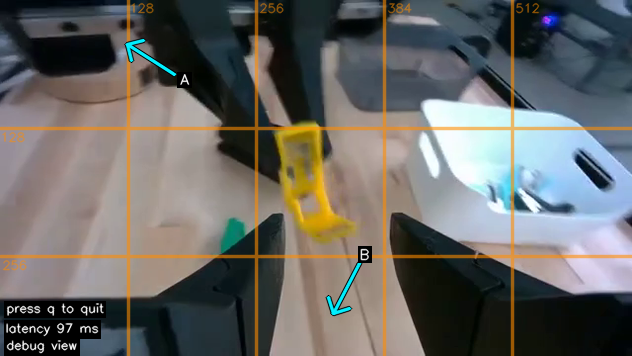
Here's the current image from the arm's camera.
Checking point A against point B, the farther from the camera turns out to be point A.
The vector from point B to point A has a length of 44 cm.
